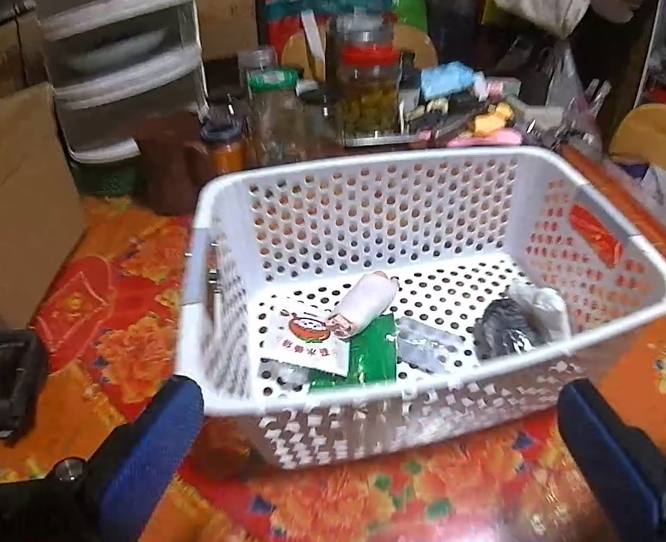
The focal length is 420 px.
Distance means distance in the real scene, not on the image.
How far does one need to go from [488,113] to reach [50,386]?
699mm

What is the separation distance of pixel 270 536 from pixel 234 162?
42.9 centimetres

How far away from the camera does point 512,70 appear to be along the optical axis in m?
0.88

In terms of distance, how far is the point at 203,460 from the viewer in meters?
0.27

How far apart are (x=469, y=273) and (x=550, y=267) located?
0.258 ft

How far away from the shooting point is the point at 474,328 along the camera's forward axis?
1.106 ft

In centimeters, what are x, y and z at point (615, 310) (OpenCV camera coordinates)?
(21.1, 3.2, 26.4)

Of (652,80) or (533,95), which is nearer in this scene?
(533,95)

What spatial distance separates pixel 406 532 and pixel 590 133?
90.8 cm

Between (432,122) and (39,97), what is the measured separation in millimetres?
535

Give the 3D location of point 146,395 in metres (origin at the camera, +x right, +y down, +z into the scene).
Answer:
(-0.157, 0.104, 0.315)

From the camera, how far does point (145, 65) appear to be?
1.516 ft

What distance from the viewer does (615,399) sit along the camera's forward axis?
280 mm

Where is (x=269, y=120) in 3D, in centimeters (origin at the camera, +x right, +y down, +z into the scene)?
(-7.7, -17.5, 46.6)

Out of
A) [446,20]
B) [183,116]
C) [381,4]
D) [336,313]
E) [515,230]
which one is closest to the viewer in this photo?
[336,313]

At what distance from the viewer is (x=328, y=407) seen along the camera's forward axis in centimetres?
17.9

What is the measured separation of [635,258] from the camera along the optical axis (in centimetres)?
23.7

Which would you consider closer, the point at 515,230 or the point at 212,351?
the point at 212,351

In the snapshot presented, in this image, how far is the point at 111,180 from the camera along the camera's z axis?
52.9 centimetres

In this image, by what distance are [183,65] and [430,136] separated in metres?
0.36

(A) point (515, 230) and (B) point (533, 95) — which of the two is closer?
(A) point (515, 230)

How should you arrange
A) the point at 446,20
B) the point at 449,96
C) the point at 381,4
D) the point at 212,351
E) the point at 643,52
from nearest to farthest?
the point at 212,351 → the point at 449,96 → the point at 381,4 → the point at 446,20 → the point at 643,52

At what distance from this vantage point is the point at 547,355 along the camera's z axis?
0.595 ft
